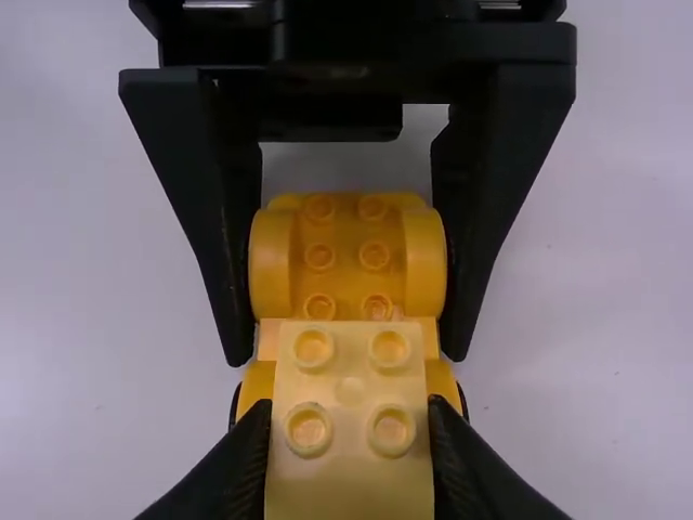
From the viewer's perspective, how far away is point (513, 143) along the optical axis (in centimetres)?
9.9

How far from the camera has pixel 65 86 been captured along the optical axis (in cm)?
19.8

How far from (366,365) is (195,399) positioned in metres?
0.07

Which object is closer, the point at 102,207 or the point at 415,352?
the point at 415,352

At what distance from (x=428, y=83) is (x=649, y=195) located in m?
0.12

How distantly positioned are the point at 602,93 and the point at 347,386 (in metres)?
0.19

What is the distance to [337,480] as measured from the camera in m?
0.08

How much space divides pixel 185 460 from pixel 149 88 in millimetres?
106

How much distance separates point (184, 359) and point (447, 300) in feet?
0.29

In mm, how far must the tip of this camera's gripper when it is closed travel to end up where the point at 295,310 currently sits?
39

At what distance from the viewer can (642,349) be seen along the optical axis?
14.2 cm

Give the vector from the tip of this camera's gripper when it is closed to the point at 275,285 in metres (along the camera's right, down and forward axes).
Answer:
(-0.021, -0.029, 0.023)

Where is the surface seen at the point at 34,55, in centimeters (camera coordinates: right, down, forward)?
(-15.4, -10.3, 20.7)

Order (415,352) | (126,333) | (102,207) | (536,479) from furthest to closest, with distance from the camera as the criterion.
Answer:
(102,207) > (126,333) > (536,479) > (415,352)

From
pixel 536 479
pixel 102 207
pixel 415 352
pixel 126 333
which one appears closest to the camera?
pixel 415 352

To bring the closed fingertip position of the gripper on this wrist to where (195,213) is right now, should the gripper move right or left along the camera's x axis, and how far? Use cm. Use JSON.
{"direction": "left", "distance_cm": 3.8}

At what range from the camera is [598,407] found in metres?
0.13

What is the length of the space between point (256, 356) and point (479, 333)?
0.07 m

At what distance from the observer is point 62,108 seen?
0.630 ft

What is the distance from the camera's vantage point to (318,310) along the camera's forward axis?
12.3 centimetres

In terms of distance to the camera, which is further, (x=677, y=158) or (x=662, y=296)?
(x=677, y=158)

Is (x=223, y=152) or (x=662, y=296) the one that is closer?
(x=223, y=152)

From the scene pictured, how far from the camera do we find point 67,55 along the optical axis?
20.7 cm

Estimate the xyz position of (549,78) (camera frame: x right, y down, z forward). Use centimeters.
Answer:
(4.4, -4.1, 9.2)

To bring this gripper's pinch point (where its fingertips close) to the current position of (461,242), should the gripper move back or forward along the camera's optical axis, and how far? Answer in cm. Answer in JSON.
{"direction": "forward", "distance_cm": 1.9}

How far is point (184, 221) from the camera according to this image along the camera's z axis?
0.346 ft

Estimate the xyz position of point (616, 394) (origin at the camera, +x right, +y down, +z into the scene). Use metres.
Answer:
(0.087, 0.042, 0.136)
